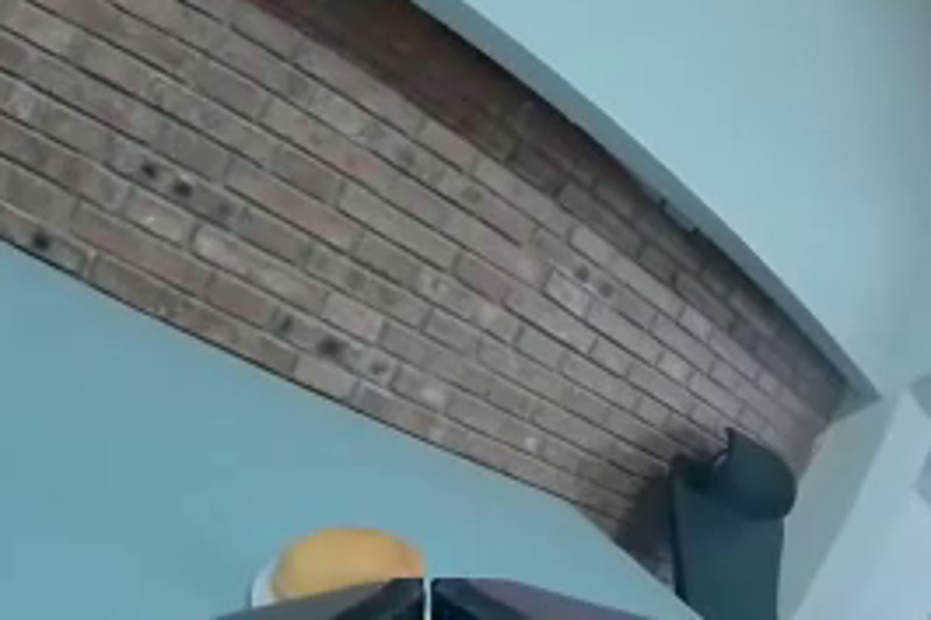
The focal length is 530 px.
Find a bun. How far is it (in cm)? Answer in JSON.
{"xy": [344, 562], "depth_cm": 30.5}
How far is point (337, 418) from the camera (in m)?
0.843
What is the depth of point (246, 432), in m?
0.576
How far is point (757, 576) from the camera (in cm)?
109.6
